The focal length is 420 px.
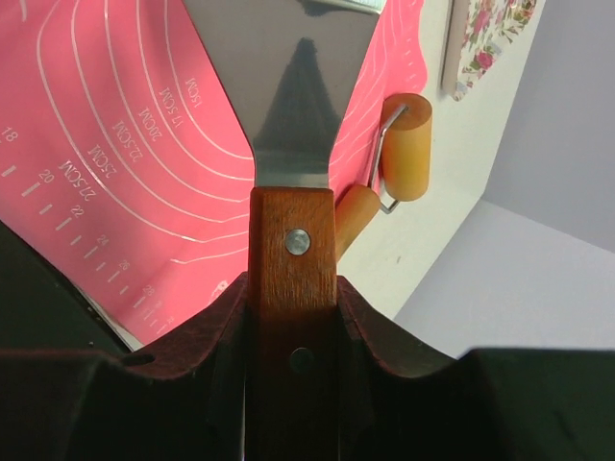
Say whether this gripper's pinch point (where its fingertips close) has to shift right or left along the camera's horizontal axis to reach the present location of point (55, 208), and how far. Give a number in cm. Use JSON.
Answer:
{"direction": "left", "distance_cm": 8.7}

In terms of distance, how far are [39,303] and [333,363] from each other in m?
0.128

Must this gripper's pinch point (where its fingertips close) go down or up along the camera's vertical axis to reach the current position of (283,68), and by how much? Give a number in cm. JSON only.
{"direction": "up", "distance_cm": 6.2}

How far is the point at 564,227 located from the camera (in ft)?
2.736

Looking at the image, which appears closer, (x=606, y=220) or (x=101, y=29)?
(x=101, y=29)

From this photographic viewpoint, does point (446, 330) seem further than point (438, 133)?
Yes

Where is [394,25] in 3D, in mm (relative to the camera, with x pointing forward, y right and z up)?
(286, 60, 141)

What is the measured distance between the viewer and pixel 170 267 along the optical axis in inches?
8.44

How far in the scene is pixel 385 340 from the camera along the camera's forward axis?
84 mm

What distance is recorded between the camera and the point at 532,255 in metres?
0.812

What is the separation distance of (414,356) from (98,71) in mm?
138

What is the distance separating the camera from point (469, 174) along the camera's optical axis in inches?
27.12

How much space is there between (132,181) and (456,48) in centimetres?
32.7

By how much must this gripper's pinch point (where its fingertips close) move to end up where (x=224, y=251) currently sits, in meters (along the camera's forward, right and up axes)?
(0.097, -0.043, 0.006)

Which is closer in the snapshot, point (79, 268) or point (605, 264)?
point (79, 268)

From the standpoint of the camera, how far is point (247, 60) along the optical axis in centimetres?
11.1

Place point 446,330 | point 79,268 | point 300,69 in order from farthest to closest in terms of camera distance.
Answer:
point 446,330 → point 79,268 → point 300,69

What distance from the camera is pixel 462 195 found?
724 mm

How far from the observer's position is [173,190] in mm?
193

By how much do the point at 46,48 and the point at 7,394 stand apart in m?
0.132

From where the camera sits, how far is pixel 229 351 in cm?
8.0

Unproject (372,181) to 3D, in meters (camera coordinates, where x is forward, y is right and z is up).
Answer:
(0.332, 0.051, 0.038)

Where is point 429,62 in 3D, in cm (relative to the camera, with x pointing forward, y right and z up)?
(36.4, 10.6, 14.6)

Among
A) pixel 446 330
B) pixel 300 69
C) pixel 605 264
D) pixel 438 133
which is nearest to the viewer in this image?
pixel 300 69

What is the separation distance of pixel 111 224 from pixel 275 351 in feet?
0.349

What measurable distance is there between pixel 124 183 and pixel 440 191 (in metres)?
0.493

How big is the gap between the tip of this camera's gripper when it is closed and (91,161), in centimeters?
8.7
